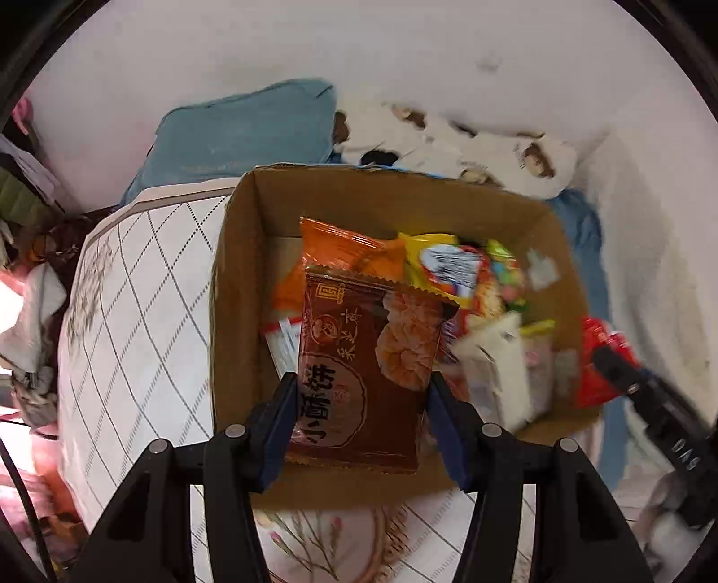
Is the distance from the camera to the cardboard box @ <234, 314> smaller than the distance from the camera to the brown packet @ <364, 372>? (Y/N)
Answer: N
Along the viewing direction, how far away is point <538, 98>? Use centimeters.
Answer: 69 cm
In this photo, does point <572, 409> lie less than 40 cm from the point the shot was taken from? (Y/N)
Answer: Y
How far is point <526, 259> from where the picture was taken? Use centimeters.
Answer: 30 cm
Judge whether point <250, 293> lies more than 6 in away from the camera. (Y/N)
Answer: Y
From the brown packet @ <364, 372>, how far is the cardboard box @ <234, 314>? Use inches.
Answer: 5 in
